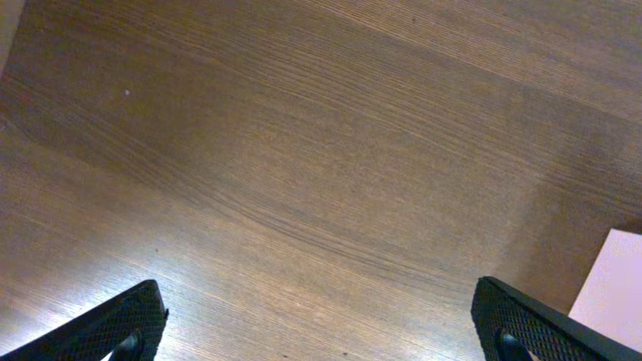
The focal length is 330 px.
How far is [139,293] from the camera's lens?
83 mm

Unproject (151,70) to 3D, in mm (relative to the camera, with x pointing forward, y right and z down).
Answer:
(406, -215, -139)

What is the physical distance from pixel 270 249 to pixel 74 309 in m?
0.27

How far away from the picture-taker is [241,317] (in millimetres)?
405

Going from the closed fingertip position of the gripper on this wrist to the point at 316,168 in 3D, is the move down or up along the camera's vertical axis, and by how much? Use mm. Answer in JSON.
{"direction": "up", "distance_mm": 49}

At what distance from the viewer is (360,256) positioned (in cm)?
39.4

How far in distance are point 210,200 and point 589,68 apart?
18.70 inches

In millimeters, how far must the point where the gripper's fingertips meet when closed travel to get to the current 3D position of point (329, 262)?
308

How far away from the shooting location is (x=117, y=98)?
409mm

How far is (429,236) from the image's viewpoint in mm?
388

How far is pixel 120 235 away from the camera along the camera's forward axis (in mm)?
412

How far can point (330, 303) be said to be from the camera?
15.65 inches

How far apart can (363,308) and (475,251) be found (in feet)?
0.49

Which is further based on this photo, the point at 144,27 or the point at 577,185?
the point at 144,27

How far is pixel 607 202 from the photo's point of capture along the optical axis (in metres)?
0.37

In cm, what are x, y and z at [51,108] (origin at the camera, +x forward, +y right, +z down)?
(41.5, -35.0, -9.4)

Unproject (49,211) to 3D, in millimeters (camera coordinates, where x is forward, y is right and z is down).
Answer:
(418, -355, 38)

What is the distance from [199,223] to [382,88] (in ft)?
0.92

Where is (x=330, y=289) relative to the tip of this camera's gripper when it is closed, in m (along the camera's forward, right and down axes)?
(0.302, 0.010, 0.098)

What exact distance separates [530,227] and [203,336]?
1.381 ft

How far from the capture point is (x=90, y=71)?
411 millimetres

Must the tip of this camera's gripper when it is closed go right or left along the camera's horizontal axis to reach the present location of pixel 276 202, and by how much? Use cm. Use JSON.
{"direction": "left", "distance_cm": 5.6}

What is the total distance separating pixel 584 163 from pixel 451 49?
0.20 m

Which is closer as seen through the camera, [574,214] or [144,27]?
[574,214]
